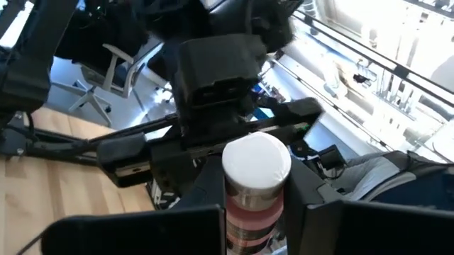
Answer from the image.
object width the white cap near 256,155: 0.03 m
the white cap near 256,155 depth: 0.09 m
